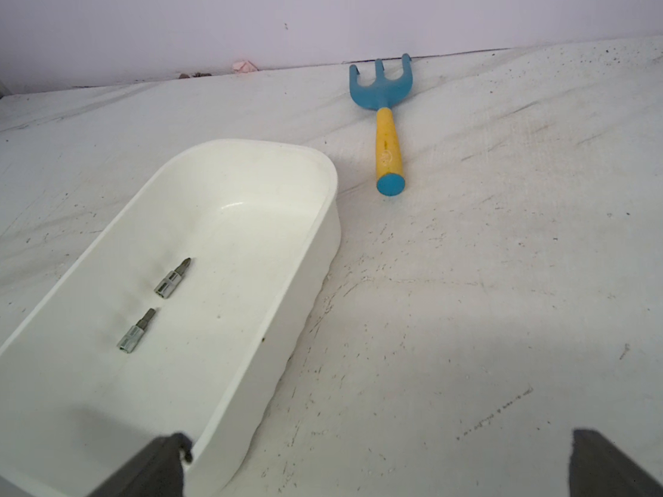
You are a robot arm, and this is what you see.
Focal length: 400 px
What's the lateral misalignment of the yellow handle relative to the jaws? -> Right 1.2 cm
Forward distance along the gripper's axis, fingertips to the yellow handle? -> Around 28.8 cm
